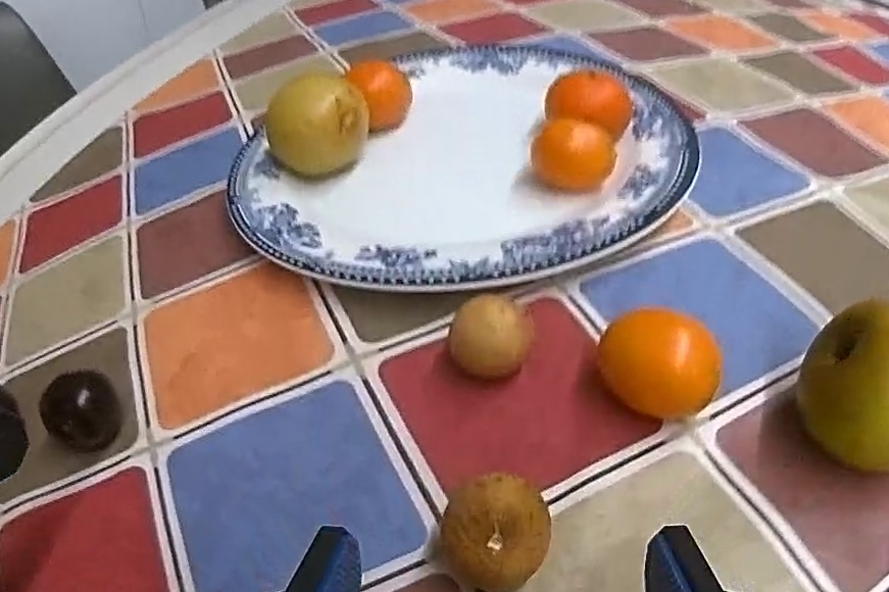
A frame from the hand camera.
1. Numbering them 1 and 2 from the left in this photo, which gets number 1, the small tan fruit at (495, 522) or the green pear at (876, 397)?
A. the green pear
B. the small tan fruit
B
2. Looking from the bottom of the picture upward, is the green pear seen earlier than the small tan fruit at (495, 522)?
A. no
B. yes
A
3. Would a gripper nudging the green pear straight to the image's vertical midline push it left or right?
A. left
B. right
A
4. In pixel coordinates where y counts downward from the top row, which of the small tan fruit at (495, 522) or the green pear has the larger y value?
A. the green pear
B. the small tan fruit
B
